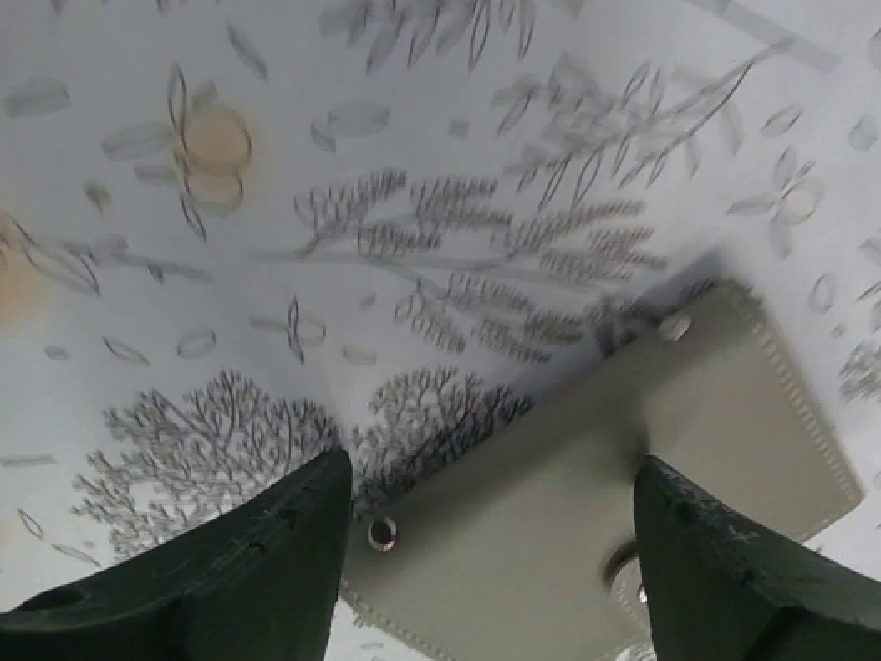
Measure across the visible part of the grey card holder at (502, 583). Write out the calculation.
Actual span ≈ 10.6 cm
Opposite edges: (407, 643), (804, 386)
Span in pixels = √((804 − 407)² + (643 − 386)²) = 473 px
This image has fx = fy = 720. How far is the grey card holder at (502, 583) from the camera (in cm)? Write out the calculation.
Depth = focal length × actual span ÷ span in pixels = 720 × 10.6 ÷ 473 = 16.1 cm
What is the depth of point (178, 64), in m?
0.10
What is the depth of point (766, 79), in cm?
12.3
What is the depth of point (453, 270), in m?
0.13
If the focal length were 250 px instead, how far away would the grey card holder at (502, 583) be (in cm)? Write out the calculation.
Depth = focal length × actual span ÷ span in pixels = 250 × 10.6 ÷ 473 = 5.6 cm
